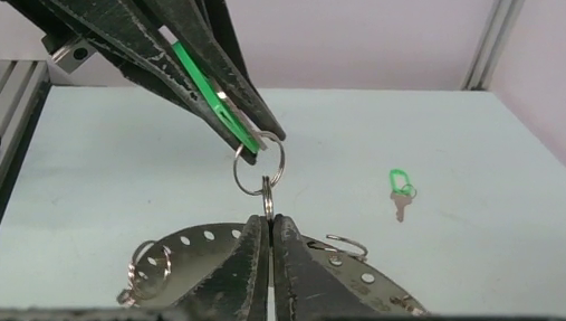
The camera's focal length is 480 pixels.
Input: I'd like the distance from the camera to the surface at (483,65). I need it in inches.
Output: 33.1 in
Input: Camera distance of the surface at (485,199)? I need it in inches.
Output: 23.2 in
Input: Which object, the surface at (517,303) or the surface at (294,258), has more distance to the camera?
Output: the surface at (517,303)
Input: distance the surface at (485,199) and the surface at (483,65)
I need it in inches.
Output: 13.6 in
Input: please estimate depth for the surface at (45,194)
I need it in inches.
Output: 20.1 in
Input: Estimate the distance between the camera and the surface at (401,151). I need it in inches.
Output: 25.5 in
